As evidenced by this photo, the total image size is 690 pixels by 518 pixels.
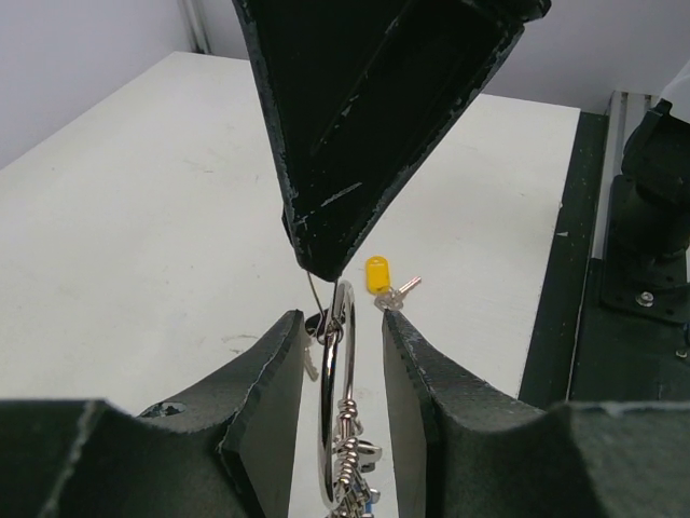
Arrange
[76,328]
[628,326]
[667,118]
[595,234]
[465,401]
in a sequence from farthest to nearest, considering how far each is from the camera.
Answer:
[595,234], [76,328], [628,326], [667,118], [465,401]

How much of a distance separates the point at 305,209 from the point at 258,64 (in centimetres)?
3.9

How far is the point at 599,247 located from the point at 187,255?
0.425 metres

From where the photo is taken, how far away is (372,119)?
4.67 inches

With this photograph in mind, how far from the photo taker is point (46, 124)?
674 mm

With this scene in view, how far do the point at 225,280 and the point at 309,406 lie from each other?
164mm

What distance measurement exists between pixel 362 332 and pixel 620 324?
22.4 centimetres

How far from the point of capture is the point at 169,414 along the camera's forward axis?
6.9 cm

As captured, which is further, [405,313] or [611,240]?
[611,240]

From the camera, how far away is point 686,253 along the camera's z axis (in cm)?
44.3

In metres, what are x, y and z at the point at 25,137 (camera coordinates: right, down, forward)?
(-0.446, -0.169, 0.653)

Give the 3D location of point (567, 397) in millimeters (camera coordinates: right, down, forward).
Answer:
(177, 110, 366)

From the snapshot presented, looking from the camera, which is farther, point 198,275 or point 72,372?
point 198,275

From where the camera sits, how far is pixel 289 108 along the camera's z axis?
0.389 feet

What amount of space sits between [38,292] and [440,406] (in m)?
0.518

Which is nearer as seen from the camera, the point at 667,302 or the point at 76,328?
the point at 667,302

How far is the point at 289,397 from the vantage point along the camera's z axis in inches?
3.97

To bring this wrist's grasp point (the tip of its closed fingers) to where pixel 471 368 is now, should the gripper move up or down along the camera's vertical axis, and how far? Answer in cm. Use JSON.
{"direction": "down", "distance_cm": 7.0}

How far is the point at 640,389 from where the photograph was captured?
14.20 inches

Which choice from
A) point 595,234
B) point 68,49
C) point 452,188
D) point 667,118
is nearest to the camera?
point 667,118

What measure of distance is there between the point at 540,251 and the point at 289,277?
25.2 centimetres

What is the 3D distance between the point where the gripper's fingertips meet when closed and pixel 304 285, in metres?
0.310

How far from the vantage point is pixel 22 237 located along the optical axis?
1.755ft

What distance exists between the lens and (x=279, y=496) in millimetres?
90

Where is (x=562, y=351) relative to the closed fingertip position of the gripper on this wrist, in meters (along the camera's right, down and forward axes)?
(0.185, 0.059, 0.245)

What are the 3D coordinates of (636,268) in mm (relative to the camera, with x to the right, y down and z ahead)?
(271, 9, 428)

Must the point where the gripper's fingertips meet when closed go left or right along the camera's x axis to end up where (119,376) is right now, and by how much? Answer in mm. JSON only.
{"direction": "left", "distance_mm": 195}
